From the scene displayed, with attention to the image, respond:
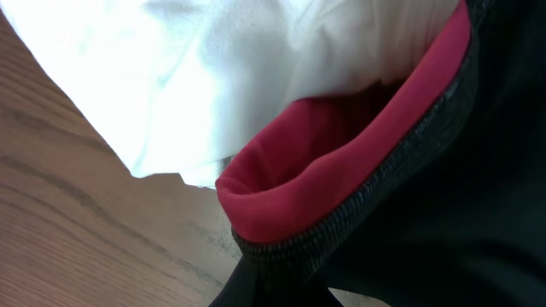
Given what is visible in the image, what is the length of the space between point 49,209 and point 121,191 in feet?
0.234

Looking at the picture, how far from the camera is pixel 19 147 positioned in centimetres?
22.3

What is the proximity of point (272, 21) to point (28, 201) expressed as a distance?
0.259m

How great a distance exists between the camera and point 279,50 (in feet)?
0.329

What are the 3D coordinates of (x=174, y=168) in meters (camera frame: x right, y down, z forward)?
(-0.042, 0.006, 0.118)

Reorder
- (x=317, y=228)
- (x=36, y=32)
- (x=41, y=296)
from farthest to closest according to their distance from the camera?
1. (x=41, y=296)
2. (x=36, y=32)
3. (x=317, y=228)

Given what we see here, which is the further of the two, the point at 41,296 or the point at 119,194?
the point at 41,296

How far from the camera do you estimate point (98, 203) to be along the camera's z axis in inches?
8.73

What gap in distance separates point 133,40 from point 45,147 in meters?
0.173

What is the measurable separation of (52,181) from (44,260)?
0.245 ft

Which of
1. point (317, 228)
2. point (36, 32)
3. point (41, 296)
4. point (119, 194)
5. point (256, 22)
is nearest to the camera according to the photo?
point (317, 228)

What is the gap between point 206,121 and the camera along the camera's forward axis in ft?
0.344

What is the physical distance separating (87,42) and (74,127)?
0.129 metres

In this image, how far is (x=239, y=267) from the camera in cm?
7.2

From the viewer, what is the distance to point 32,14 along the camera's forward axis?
0.117 meters

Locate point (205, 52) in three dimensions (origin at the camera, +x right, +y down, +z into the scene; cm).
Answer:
(-2.4, -3.6, 9.9)

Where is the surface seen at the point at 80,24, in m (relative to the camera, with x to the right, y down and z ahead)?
(-0.079, -0.053, 0.113)

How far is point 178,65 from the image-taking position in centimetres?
10.3

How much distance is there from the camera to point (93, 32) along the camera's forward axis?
0.368ft

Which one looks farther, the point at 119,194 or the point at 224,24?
the point at 119,194

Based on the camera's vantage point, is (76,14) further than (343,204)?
Yes

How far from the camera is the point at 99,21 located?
4.38 inches
